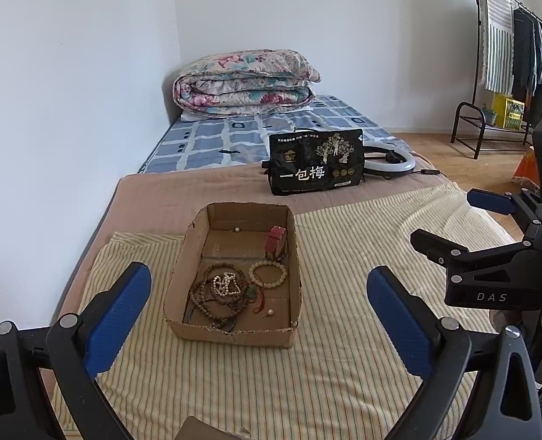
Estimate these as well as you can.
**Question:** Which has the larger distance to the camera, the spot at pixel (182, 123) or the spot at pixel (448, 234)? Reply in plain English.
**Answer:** That would be the spot at pixel (182, 123).

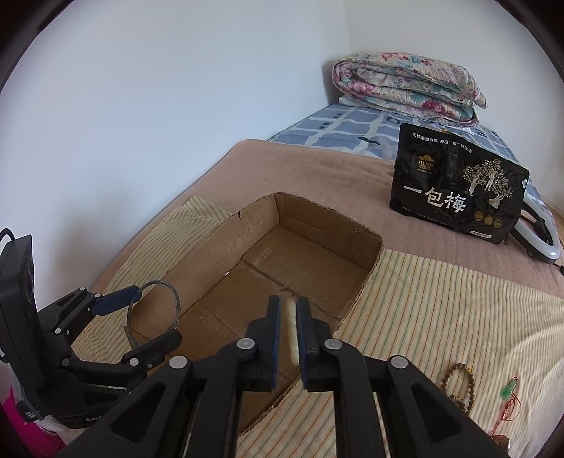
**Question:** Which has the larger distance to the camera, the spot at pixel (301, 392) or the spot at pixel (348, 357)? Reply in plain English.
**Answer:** That would be the spot at pixel (301, 392).

